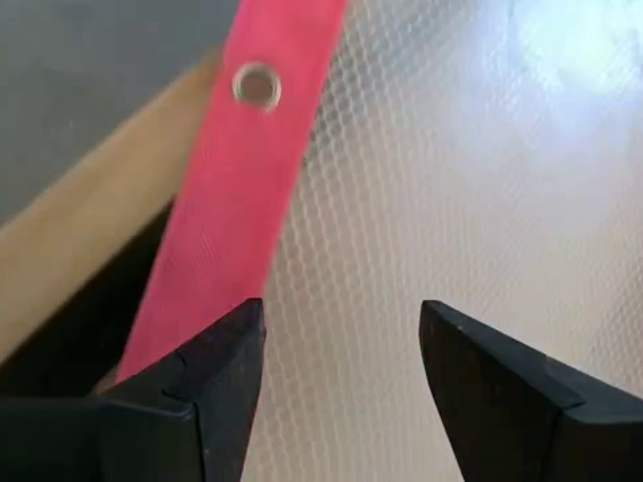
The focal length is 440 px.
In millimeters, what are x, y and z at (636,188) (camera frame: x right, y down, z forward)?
(139, -23, 201)

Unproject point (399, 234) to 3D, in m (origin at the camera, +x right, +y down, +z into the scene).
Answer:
(0.026, -0.002, 0.151)

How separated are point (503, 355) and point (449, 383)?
0.015 metres

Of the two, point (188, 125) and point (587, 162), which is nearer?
point (188, 125)

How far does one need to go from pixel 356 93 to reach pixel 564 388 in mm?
109

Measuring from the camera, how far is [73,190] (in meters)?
0.106

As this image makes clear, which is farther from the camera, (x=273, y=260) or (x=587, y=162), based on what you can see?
(x=587, y=162)

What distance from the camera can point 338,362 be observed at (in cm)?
14.1

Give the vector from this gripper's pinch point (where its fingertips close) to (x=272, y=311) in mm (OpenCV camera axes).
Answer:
(-17, 1, 22)

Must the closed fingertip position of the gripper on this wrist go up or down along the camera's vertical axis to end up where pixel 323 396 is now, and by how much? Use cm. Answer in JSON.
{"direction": "down", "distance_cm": 3.0}

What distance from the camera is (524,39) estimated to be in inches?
6.95

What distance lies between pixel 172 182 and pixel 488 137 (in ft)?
0.386

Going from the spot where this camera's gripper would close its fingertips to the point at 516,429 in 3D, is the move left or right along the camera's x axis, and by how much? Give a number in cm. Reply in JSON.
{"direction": "right", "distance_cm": 2.6}

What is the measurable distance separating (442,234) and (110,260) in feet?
0.360

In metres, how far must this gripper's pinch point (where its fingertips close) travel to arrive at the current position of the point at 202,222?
0.041

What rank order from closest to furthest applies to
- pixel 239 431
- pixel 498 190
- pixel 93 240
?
pixel 239 431
pixel 93 240
pixel 498 190

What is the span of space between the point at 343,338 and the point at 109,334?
0.233 feet

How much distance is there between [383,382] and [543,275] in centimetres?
8.1

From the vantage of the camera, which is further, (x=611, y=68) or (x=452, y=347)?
(x=611, y=68)

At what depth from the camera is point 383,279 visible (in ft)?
0.485

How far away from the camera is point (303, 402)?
0.445 feet

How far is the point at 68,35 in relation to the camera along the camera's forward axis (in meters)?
0.112

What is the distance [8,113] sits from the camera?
0.106 metres

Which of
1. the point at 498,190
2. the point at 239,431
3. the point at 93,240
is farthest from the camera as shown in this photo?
the point at 498,190

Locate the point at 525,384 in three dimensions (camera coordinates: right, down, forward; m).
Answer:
(0.029, 0.021, 0.064)

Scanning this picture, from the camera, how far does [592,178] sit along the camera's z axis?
0.190 m

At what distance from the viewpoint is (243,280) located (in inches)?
4.53
